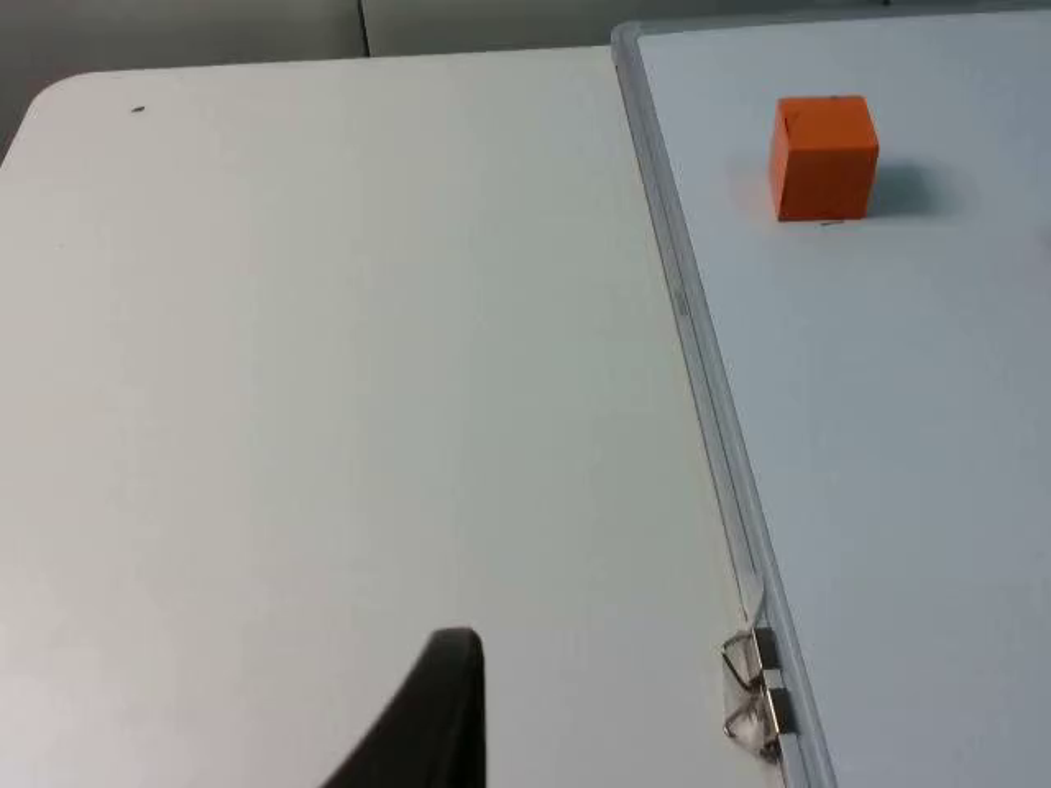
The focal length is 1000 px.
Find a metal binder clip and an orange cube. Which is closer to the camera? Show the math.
Metal binder clip: at (757, 705), depth ≈ 40.7 cm
Orange cube: at (826, 146), depth ≈ 55.5 cm
Compare the depths: 40.7 < 55.5
Closer: metal binder clip
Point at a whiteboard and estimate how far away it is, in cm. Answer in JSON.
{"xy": [881, 337], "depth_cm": 53.7}
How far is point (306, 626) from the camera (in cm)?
44.1
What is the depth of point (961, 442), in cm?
48.9
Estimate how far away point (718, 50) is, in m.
0.728
